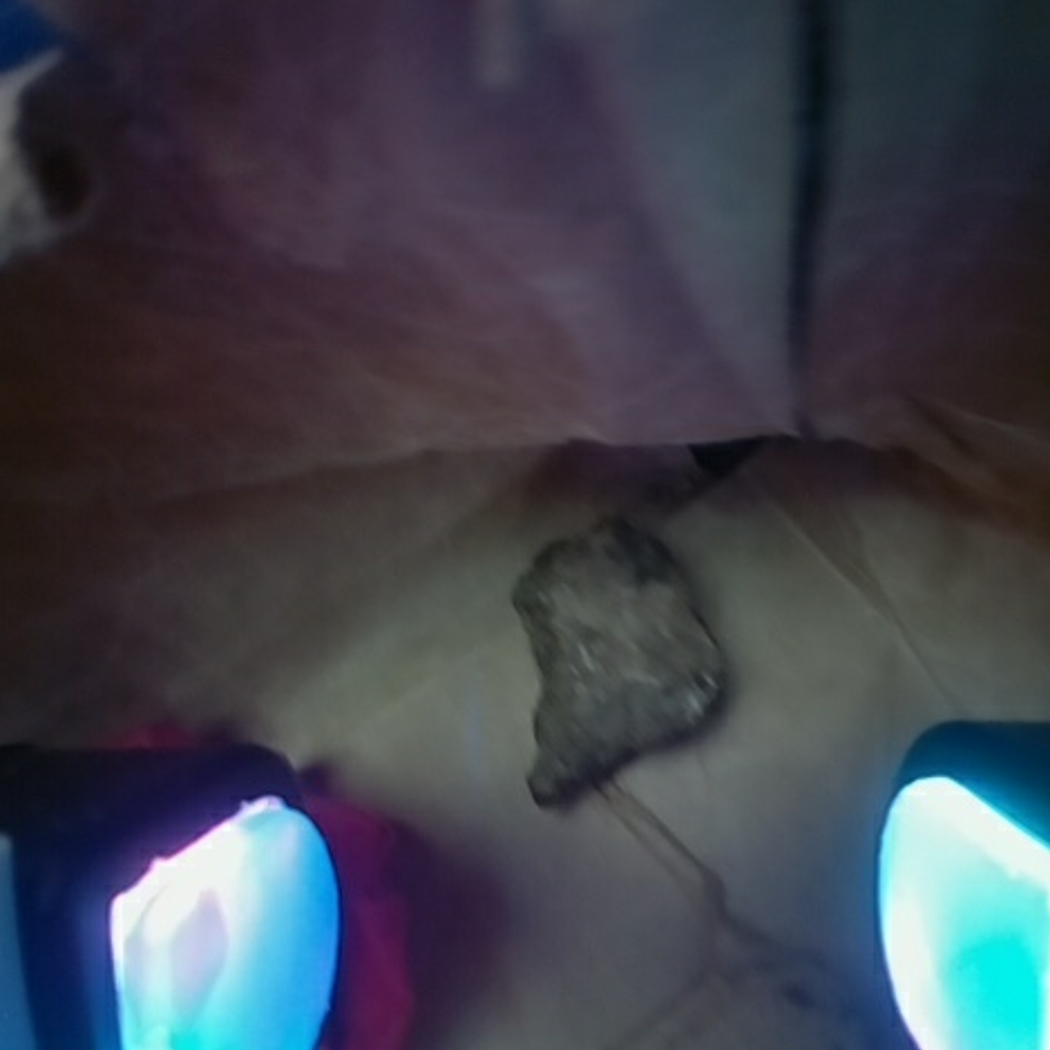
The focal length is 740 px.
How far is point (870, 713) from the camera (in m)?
0.118
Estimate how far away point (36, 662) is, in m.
0.108
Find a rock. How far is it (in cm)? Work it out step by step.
Pixel: (628, 655)
Edge pixels: (540, 552), (640, 752)
Apparent span = √((640 − 540)² + (752 − 552)²) = 224 px
Physical span ≈ 3.2 cm
Distance from the camera = focal length × physical span ÷ apparent span = 740 × 3.2 ÷ 224 = 10.6 cm
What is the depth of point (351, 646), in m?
0.128
